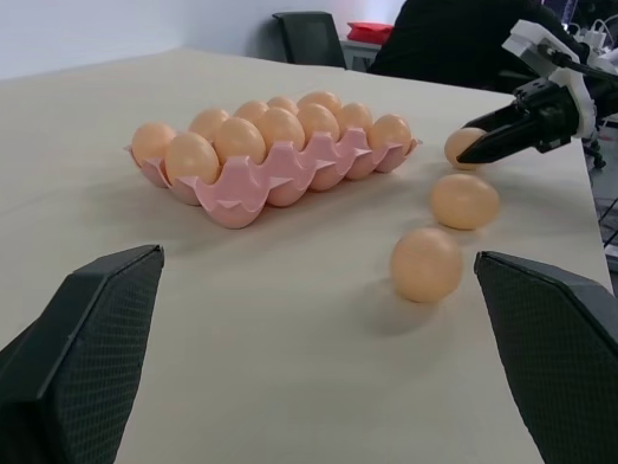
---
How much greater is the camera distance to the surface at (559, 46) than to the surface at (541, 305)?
28.8 cm
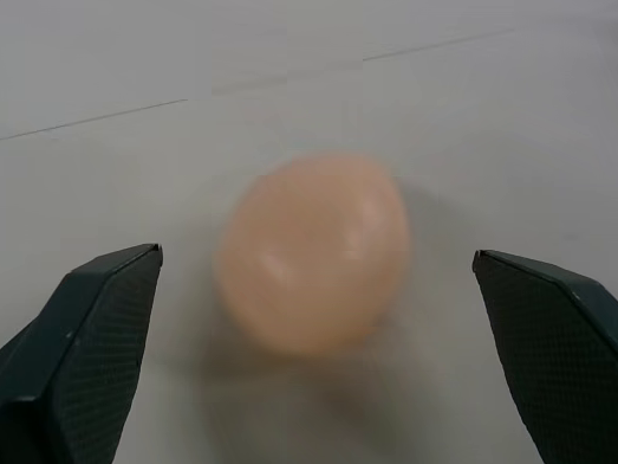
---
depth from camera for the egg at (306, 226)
10.4 cm
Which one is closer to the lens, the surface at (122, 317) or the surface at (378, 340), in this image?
the surface at (122, 317)
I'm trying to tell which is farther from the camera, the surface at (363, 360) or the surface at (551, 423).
the surface at (363, 360)
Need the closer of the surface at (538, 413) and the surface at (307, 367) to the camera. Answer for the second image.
the surface at (538, 413)
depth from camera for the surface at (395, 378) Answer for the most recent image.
11.1 cm
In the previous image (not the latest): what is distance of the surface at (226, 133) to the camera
33.3 cm
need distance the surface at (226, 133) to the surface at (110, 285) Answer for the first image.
27.3 cm
